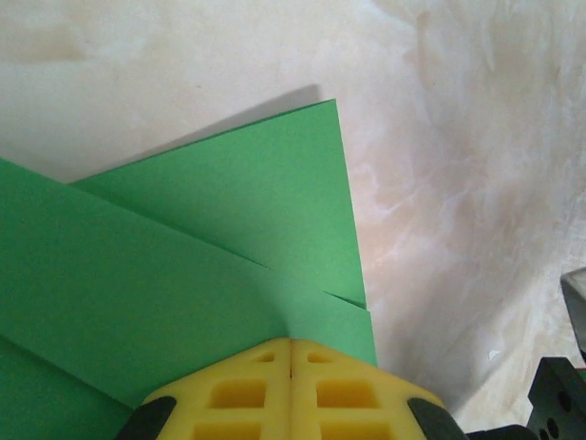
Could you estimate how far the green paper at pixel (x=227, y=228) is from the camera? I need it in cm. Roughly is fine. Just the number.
8
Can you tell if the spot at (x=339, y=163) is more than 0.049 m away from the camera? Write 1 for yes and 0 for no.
1
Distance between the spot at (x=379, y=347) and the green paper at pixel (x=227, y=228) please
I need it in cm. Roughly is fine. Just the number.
8
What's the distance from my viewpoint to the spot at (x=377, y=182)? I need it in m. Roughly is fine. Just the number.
0.11
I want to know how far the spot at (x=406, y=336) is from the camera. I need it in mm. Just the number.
134
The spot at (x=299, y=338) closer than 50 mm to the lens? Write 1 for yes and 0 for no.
0
